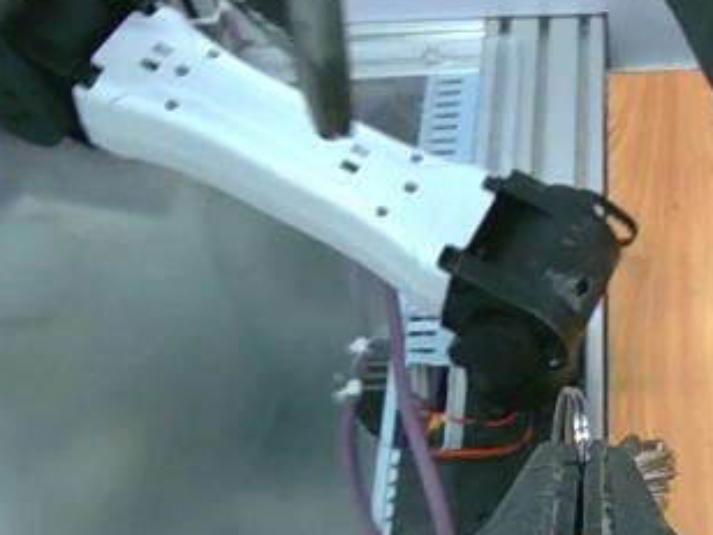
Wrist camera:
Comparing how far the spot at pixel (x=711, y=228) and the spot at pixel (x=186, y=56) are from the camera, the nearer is the spot at pixel (x=186, y=56).
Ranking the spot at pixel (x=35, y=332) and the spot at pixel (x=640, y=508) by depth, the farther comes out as the spot at pixel (x=35, y=332).
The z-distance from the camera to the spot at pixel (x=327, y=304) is 0.648 m.
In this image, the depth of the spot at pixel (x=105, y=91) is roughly 0.493 m.
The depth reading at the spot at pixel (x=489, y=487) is 0.542 m.
